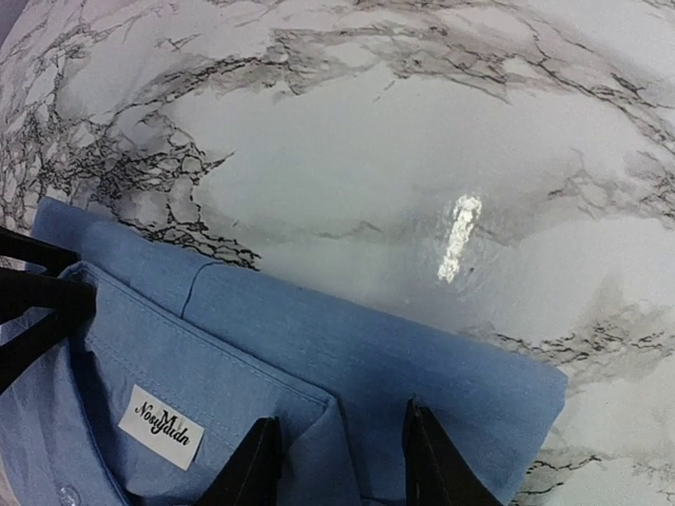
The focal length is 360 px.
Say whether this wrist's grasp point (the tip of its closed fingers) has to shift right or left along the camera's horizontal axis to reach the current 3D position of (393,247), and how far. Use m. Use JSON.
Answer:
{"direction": "right", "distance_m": 0.022}

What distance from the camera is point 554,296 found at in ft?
0.36

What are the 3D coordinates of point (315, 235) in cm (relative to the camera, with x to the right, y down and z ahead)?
(-0.5, -0.6, 13.7)

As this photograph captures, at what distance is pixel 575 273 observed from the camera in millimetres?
109

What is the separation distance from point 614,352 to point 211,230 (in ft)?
0.55

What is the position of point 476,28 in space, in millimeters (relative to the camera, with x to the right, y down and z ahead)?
(65, -98, 132)

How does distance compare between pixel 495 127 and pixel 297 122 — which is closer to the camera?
pixel 495 127

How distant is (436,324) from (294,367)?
51 millimetres

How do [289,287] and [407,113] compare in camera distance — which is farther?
[407,113]

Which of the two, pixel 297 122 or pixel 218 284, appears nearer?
pixel 218 284

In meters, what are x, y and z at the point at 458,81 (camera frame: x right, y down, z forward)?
(0.053, -0.069, 0.131)

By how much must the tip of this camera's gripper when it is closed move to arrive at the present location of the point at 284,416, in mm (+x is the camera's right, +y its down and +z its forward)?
(-14, -3, 5)

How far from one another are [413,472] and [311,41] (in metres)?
0.18

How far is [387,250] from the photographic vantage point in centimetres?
12.9

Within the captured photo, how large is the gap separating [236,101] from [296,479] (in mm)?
156

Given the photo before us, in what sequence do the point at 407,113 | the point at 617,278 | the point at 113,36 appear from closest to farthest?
the point at 617,278, the point at 407,113, the point at 113,36

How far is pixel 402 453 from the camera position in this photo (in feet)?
0.31

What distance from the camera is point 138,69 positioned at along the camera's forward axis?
0.611 feet

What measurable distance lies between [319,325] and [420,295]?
0.129 feet

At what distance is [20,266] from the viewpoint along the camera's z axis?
0.19 meters

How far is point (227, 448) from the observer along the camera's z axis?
3.98 inches

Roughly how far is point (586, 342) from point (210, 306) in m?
0.13

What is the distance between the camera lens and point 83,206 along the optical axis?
0.18 m

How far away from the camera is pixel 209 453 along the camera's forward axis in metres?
0.10

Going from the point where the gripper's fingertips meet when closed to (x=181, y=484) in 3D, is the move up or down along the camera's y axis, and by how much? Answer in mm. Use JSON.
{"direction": "down", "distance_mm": 31}

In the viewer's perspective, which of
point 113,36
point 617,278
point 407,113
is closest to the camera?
point 617,278

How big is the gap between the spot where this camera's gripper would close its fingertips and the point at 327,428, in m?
0.002
